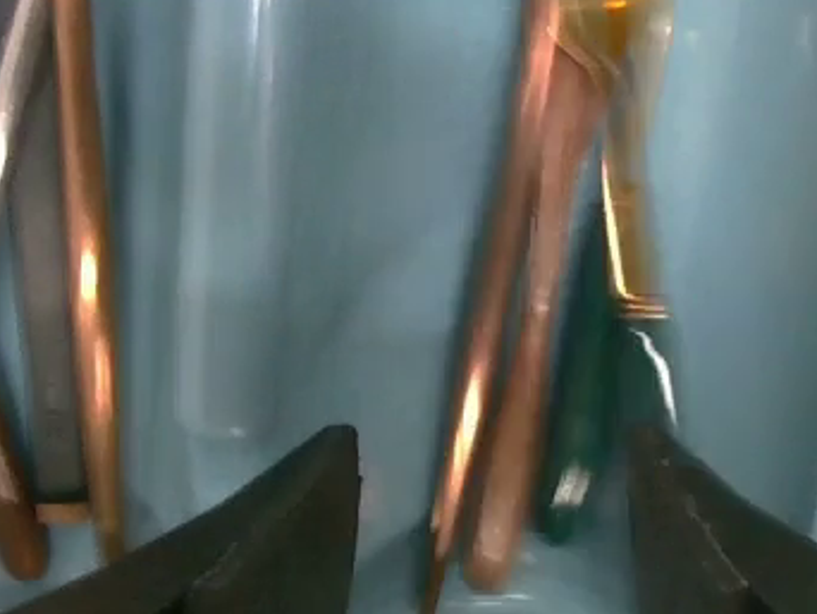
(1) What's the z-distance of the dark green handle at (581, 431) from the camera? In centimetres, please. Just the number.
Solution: 21.1
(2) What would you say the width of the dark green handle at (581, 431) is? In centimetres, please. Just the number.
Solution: 1.3
